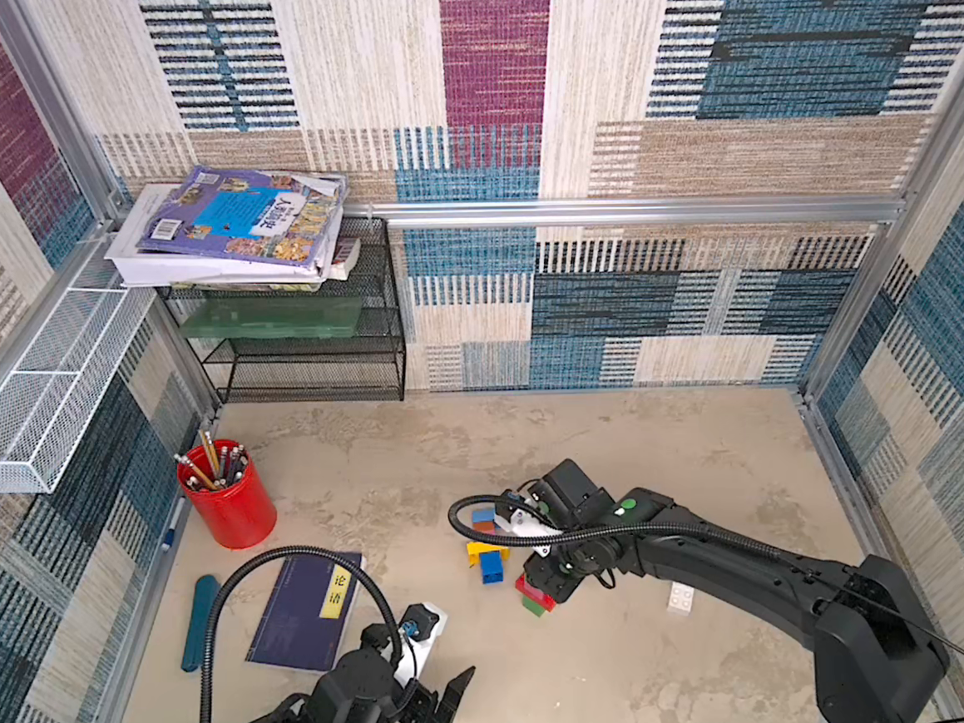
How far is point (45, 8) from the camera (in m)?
0.756
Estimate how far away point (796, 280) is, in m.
1.089
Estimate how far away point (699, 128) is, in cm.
88.4
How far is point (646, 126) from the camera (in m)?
0.879
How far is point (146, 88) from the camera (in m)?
0.823
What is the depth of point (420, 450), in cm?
115.3
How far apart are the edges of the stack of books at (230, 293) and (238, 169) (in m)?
0.215
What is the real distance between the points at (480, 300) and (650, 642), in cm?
63.2
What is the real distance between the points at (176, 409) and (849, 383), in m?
1.238
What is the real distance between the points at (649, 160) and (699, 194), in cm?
10.1
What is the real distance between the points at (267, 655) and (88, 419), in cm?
39.6
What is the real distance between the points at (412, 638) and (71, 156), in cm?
80.7
